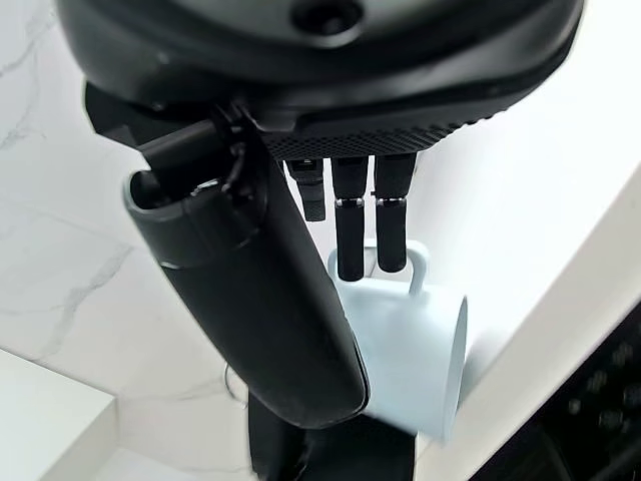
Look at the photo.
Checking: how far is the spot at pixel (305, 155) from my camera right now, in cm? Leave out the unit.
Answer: 8.8
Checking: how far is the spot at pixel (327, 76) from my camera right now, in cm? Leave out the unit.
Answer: 4.6
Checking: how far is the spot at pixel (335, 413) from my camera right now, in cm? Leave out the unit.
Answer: 9.5
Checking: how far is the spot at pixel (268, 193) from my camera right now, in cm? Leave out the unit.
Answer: 6.3
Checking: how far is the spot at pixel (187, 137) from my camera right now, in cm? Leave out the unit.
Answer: 5.4
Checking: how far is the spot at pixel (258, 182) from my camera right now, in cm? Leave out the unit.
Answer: 6.1
